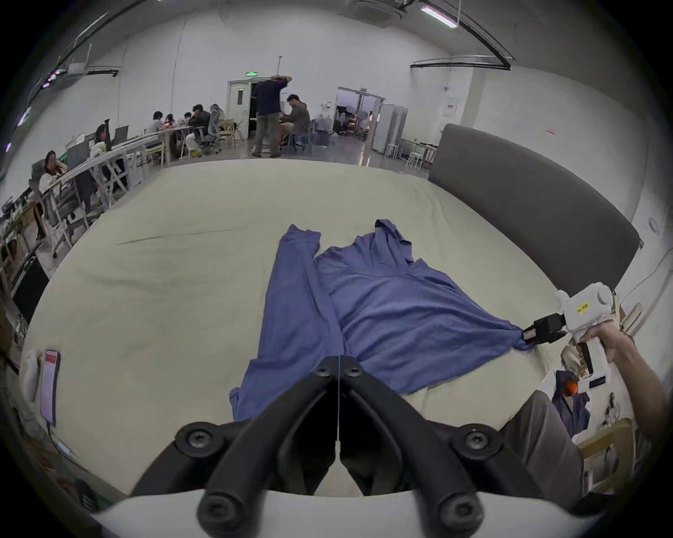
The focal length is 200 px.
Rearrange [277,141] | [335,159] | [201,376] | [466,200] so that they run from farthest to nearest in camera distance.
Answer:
[335,159]
[277,141]
[466,200]
[201,376]

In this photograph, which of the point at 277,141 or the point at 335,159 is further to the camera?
the point at 335,159

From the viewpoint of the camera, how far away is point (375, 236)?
0.49 meters

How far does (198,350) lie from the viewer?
0.22 metres

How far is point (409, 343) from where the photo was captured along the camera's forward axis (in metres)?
0.29

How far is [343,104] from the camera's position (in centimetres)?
563.3

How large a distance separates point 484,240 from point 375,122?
732.5cm

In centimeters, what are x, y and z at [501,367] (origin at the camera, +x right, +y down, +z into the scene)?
(31.8, 19.0, 26.7)

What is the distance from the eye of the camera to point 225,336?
251 millimetres

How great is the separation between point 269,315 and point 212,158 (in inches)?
171.72

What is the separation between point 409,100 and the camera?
5314mm

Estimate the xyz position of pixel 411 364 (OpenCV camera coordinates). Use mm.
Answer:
(110, 140, 262)

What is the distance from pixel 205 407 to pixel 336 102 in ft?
24.72

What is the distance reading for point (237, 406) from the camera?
0.18 meters

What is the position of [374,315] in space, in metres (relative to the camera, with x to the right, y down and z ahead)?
(0.062, 0.076, 0.322)

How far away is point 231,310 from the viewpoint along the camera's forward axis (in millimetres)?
287

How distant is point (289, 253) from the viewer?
403mm

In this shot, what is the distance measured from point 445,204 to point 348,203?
0.62 metres

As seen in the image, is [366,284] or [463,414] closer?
[463,414]

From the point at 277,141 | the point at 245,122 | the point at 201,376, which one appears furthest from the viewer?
the point at 245,122

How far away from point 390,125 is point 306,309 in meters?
7.01

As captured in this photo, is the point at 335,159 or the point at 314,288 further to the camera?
the point at 335,159

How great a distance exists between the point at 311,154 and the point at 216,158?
2058 mm
